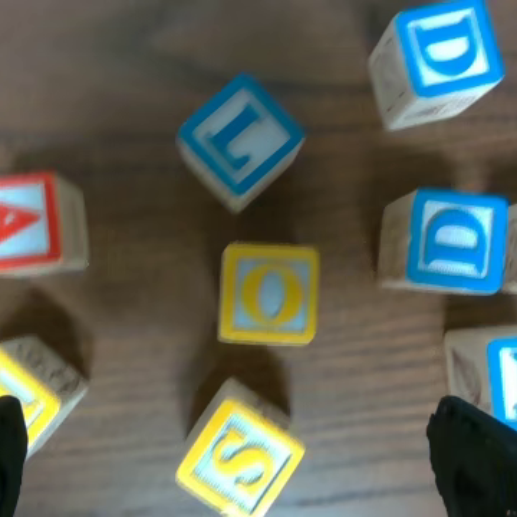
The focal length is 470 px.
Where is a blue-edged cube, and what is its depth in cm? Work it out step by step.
Position in the image: (241, 137)
Edge pixels: (205, 105), (273, 177)
Apparent size = sqrt((273 - 205)**2 + (177 - 105)**2) = 99 px
Physical size ~ 3.2 cm
Distance = focal length * physical size / apparent size = 470 * 3.2 / 99 = 15.2 cm
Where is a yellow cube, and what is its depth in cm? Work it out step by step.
Position in the image: (270, 273)
Edge pixels: (266, 344), (271, 245)
Apparent size = sqrt((271 - 266)**2 + (344 - 245)**2) = 99 px
Physical size ~ 3.1 cm
Distance = focal length * physical size / apparent size = 470 * 3.1 / 99 = 14.7 cm
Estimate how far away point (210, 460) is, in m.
0.14
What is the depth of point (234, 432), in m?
0.14
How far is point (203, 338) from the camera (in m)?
0.17
